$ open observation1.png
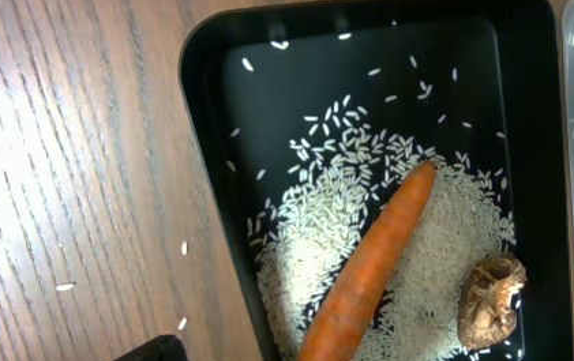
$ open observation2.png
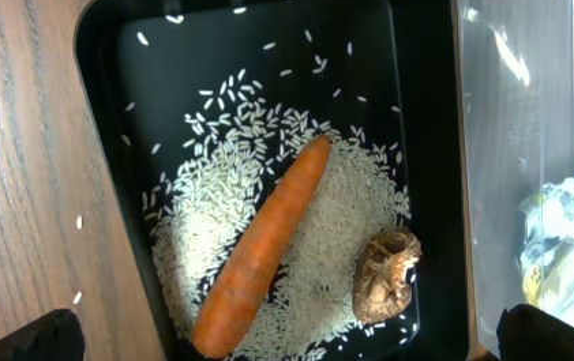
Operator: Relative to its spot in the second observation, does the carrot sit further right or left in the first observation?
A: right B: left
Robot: A: right
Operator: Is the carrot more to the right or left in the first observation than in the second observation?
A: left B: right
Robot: B: right
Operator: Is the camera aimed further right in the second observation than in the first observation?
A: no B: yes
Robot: B: yes
